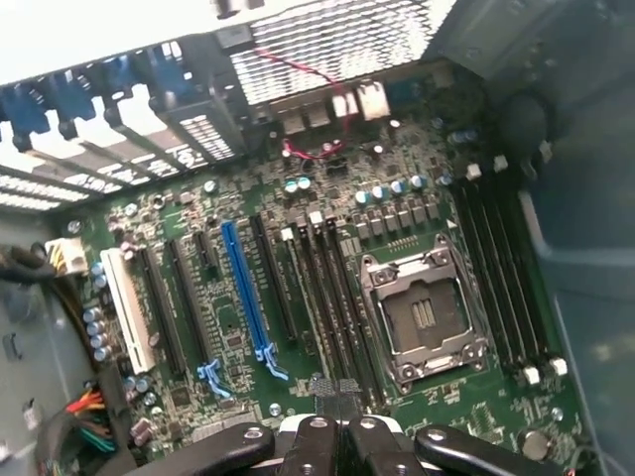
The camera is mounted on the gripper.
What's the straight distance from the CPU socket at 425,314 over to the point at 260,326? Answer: 0.118 m
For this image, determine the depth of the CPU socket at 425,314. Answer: 0.283 m
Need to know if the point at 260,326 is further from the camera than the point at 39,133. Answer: Yes
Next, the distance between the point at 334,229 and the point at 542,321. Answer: 0.166 m
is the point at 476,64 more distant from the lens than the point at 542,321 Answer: No
